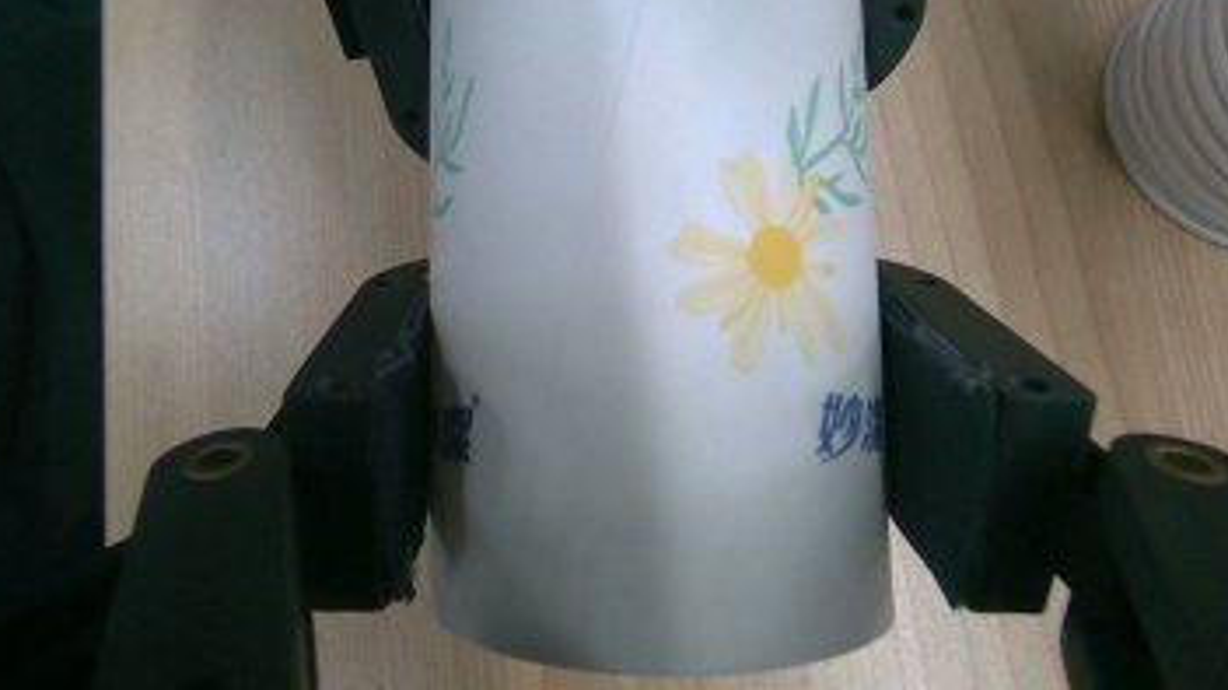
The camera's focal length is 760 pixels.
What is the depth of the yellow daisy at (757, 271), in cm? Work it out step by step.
True size: about 1.8 cm
Opposite edges: (750, 155), (762, 344)
Apparent size = sqrt((762 - 750)^2 + (344 - 155)^2) = 189 px
Distance = focal length * true size / apparent size = 760 * 1.8 / 189 = 7.2 cm
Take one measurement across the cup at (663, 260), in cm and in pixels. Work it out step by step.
True size: about 4.6 cm
Opposite edges: (432, 265), (873, 256)
Apparent size = sqrt((873 - 432)^2 + (265 - 256)^2) = 441 px
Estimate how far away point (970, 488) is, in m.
0.071
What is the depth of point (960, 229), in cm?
18.2
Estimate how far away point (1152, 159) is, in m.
0.173
